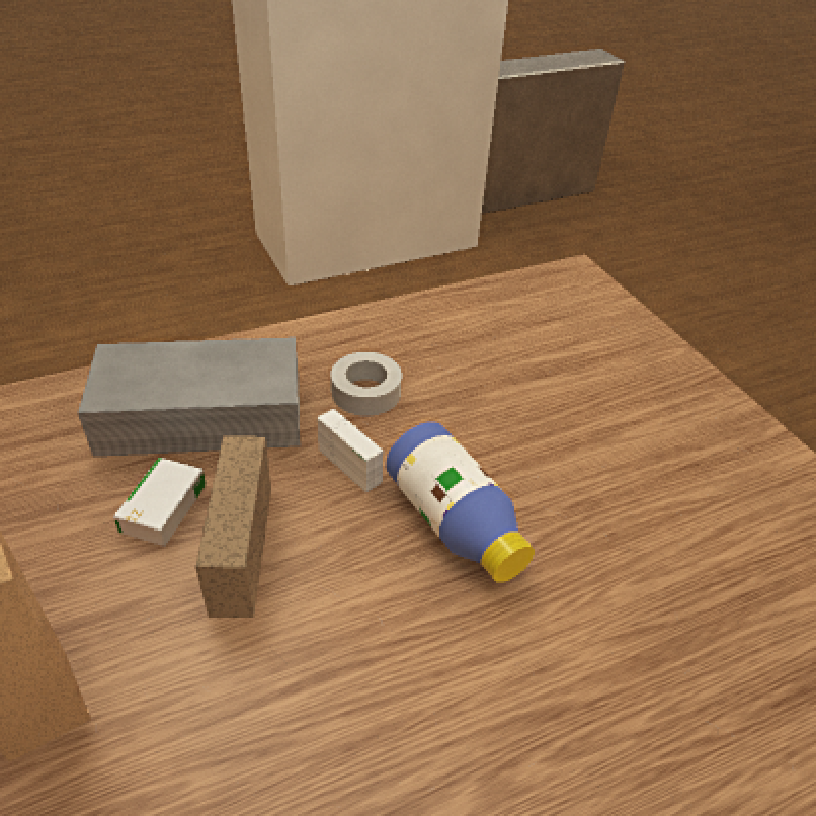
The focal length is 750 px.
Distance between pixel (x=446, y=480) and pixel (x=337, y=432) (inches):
3.5
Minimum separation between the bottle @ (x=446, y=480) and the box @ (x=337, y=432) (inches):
0.2
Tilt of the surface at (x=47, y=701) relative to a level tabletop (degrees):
90
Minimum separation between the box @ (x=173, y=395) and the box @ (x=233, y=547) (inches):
1.5
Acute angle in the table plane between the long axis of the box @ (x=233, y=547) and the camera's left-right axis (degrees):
88
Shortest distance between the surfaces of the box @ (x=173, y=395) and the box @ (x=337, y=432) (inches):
0.5
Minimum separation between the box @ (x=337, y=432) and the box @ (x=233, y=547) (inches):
1.9
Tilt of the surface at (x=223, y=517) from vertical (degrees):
90
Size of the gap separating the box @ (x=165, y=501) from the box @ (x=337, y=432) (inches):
3.3
